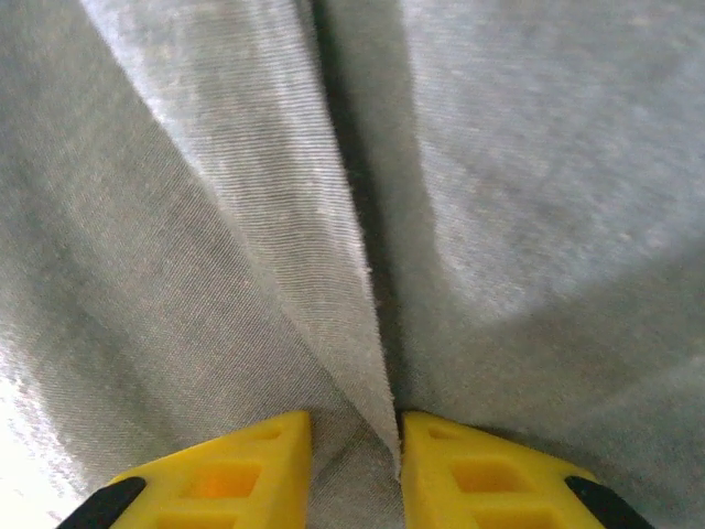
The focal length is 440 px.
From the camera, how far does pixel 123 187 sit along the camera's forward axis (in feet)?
0.284

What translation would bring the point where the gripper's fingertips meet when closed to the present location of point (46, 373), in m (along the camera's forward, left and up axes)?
(0.011, 0.075, 0.010)

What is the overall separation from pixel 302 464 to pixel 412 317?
0.112 ft

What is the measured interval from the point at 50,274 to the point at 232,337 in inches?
1.80

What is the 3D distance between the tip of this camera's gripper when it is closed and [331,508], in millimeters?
20

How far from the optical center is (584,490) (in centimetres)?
6.0

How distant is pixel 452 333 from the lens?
0.080m

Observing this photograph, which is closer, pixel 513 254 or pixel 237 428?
pixel 513 254

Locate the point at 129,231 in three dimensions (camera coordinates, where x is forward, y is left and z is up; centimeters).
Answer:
(8.9, 4.6, 0.8)

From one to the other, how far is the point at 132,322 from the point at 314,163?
5.7 centimetres

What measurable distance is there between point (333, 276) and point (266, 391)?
34 mm

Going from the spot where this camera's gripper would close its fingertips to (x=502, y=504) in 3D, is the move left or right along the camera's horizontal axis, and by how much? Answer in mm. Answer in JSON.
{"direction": "right", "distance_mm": 20}

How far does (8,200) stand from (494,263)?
10.2 centimetres

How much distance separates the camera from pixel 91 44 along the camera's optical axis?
0.084m

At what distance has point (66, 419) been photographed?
4.23 inches

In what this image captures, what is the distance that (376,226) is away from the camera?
7.7 centimetres

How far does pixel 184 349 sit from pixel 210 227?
0.094ft

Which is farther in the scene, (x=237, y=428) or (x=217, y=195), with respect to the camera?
(x=237, y=428)

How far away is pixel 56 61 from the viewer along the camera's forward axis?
0.084 metres

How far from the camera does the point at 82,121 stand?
0.283 feet

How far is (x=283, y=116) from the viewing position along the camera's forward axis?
0.069 metres

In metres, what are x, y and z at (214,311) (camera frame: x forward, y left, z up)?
(0.090, 0.029, -0.009)

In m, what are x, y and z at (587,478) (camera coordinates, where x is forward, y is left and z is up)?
(0.064, -0.035, -0.031)
